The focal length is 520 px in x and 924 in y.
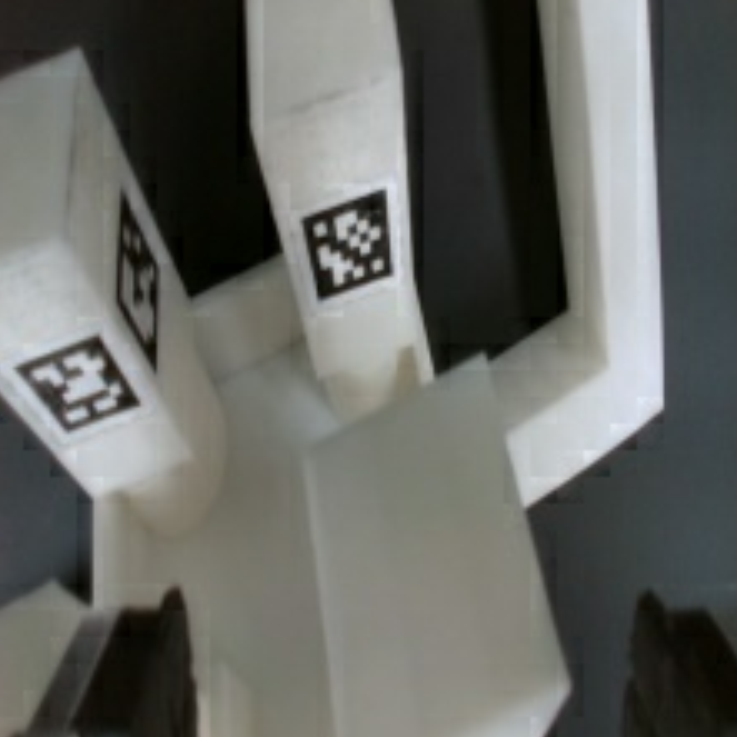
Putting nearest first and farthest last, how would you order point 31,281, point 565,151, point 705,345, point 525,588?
point 525,588 < point 31,281 < point 565,151 < point 705,345

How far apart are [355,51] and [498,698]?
7.3 cm

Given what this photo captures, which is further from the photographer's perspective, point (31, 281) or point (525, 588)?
point (31, 281)

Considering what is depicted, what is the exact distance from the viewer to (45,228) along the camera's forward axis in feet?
0.333

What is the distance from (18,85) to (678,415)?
24.5 centimetres

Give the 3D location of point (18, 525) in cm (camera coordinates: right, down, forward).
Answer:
(-13.0, 3.3, 19.8)

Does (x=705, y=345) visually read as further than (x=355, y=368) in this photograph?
Yes

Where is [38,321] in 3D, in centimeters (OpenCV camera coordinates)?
(-6.9, -0.6, 11.2)

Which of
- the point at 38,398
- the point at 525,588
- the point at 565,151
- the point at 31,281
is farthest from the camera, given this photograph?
the point at 565,151

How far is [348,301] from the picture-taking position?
0.139 m

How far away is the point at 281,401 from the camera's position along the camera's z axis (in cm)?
18.2

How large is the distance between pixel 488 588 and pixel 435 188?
12.7cm

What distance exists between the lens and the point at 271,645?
0.158 metres

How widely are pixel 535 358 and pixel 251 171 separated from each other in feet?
0.362

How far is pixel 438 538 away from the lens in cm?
7.7

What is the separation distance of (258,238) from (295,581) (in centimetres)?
6.7

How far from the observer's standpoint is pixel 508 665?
0.071 m

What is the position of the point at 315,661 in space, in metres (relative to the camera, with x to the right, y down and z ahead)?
(-0.015, 0.048, 0.154)

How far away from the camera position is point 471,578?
0.075m

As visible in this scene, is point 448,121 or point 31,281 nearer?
point 31,281

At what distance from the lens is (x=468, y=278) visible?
20.0 cm

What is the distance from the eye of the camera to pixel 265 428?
0.592 feet

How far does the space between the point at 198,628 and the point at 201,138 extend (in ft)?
0.286
